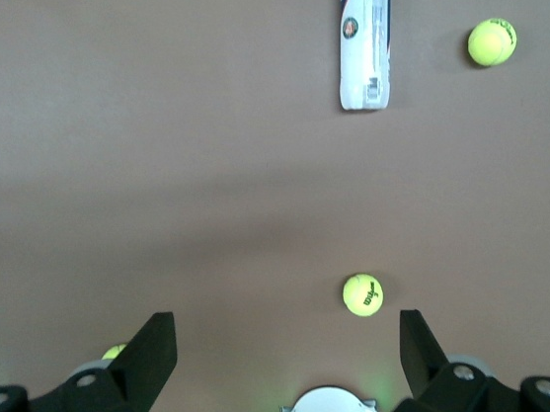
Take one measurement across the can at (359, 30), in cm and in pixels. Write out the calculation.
Physical span ≈ 7.0 cm
Opposite edges: (341, 30), (389, 31)
Apparent span = √((389 − 341)² + (31 − 30)²) = 48 px
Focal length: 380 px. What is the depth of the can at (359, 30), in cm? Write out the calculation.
Distance = focal length × physical span / apparent span = 380 × 7.0 / 48 = 55.4 cm
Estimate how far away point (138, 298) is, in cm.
70.9
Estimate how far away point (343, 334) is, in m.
0.71
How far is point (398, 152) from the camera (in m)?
0.64
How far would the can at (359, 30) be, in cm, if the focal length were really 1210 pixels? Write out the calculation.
Distance = focal length × physical span / apparent span = 1210 × 7.0 / 48 = 176.5 cm
